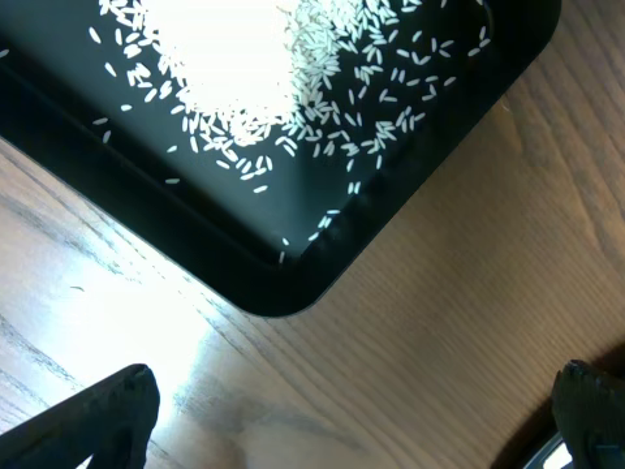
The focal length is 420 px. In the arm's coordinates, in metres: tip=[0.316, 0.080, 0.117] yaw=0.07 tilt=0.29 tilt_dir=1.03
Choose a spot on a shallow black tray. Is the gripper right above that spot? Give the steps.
Shallow black tray: at (20, 95)
Going straight down, the gripper lands at: (316, 257)
Offset right in the image ≈ -0.122 m
Offset up in the image ≈ 0.071 m
Image right, in the arm's axes = (cos(yaw), sin(yaw)) = (cos(0.07), sin(0.07)) = (0.998, 0.070)
Image up, in the arm's axes = (-sin(yaw), cos(yaw)) = (-0.070, 0.998)
Move = offset right * image right + offset up * image up = -0.122 * (0.998, 0.070) + 0.071 * (-0.070, 0.998) = (-0.127, 0.062) m
Target = tip + move = (0.316, 0.080) + (-0.127, 0.062) = (0.189, 0.142) m
Length of the move = sqrt((-0.127)^2 + 0.062^2) = 0.141 m
Lined up (within 0.02 m)? 0.141 >= 0.02, so no
